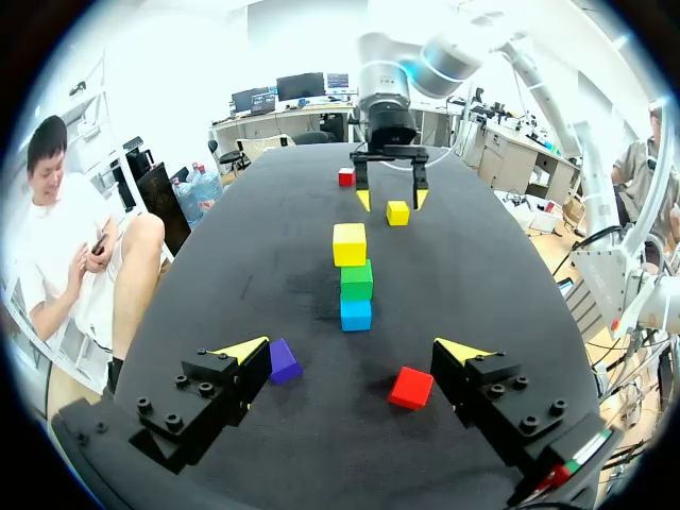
1. From this view, does the blue cube at (355, 312) appear narrower than 50 mm?
Yes
2. Based on the image, is the green cube at (355, 278) less than 44 mm across?
Yes
3. left or right: which way does the purple cube at (287, 369) go to reach the red cube at (411, 388)?
Right
4. Is the yellow cube at (347, 234) narrow enough for gripper fingers that max out at 20 mm?
No
5. vertically in the picture, does the blue cube at (355, 312) go down or up to reach the yellow cube at (347, 234)?
Up
